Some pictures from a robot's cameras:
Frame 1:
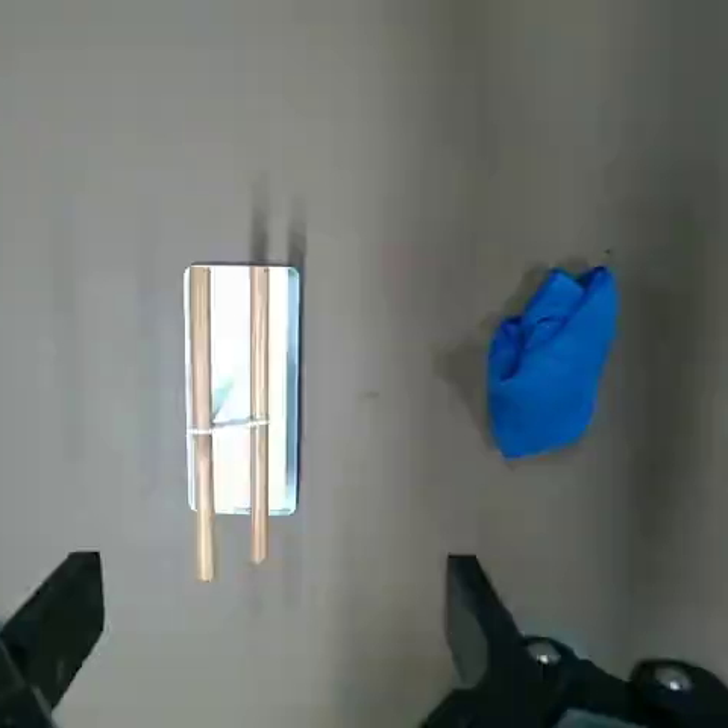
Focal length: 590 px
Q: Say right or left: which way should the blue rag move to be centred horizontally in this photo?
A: left
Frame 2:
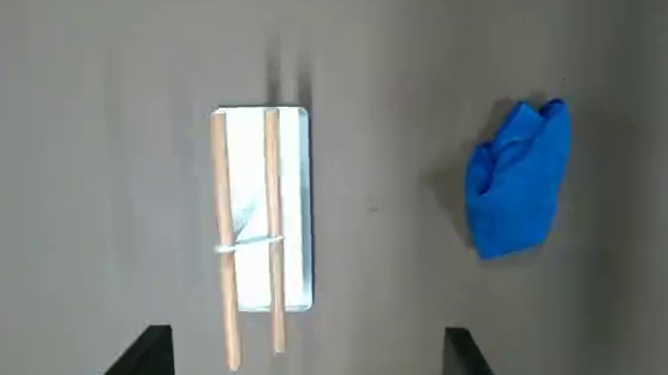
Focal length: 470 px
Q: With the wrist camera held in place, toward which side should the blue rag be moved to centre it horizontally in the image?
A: left
